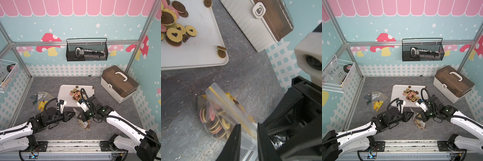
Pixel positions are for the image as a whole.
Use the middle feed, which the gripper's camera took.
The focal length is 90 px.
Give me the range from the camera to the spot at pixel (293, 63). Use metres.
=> 0.574
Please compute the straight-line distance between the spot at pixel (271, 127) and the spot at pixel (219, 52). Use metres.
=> 0.274
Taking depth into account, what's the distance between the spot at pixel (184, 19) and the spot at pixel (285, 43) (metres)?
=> 0.558
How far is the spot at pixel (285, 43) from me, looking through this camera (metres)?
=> 0.579
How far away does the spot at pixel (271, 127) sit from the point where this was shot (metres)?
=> 0.122
